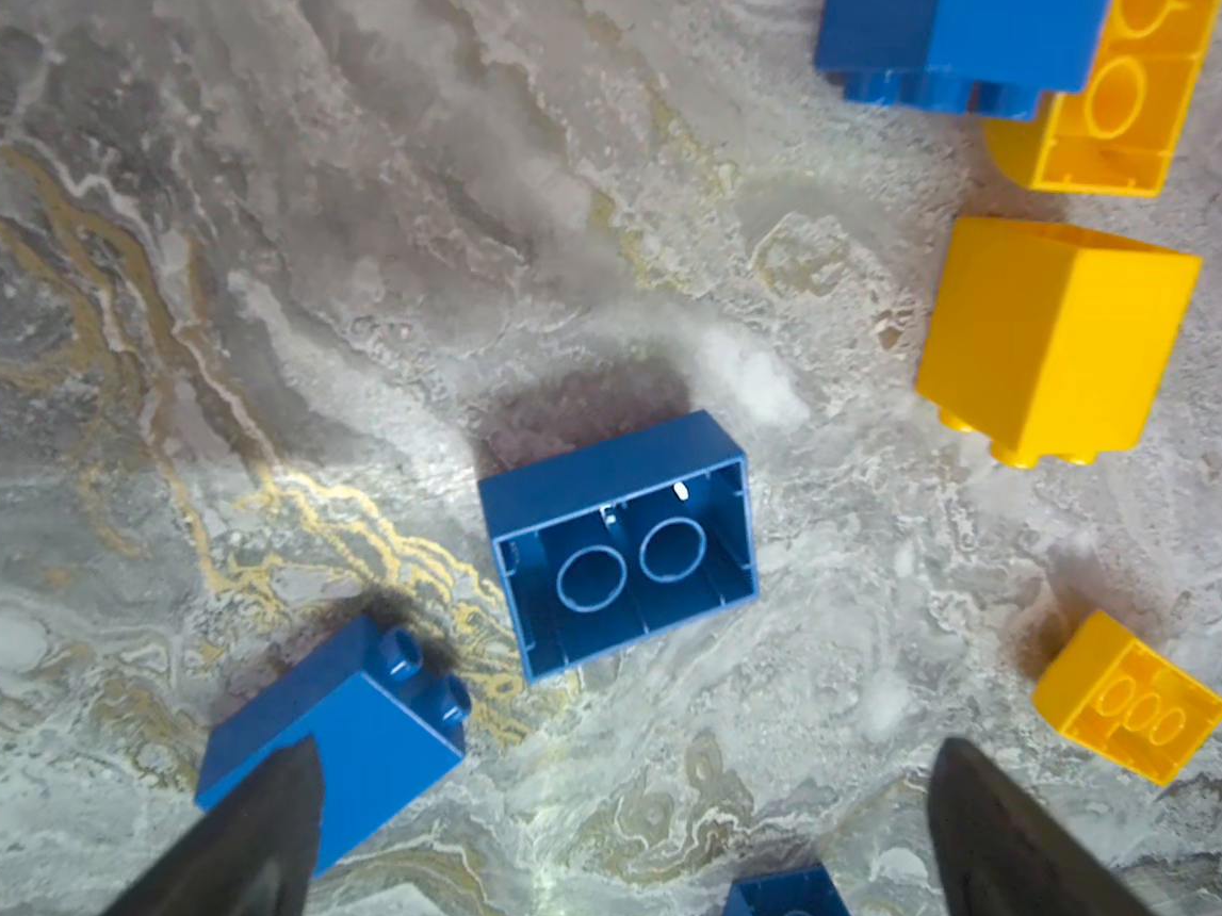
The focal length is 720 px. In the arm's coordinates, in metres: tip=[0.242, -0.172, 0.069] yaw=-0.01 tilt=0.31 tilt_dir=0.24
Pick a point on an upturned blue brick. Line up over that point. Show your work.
Upturned blue brick: at (619, 542)
Where the gripper would land: (559, 578)
Gap right in the picture: about 0.013 m
Gap up in the picture: about 0.001 m
Picture right, in the arm's axes = (cos(yaw), sin(yaw)) = (cos(-0.01), sin(-0.01)) = (1.000, -0.010)
Picture up, in the arm's axes = (-sin(yaw), cos(yaw)) = (0.010, 1.000)
Move = gap right * picture right + gap up * picture up = 0.013 * (1.000, -0.010) + 0.001 * (0.010, 1.000) = (0.013, 0.001) m
Goal = tip + move = (0.242, -0.172) + (0.013, 0.001) = (0.255, -0.171) m
Length of the move = sqrt(0.013^2 + 0.001^2) = 0.013 m
Lined up to begin with (within 0.02 m)? 0.013 < 0.02, so yes
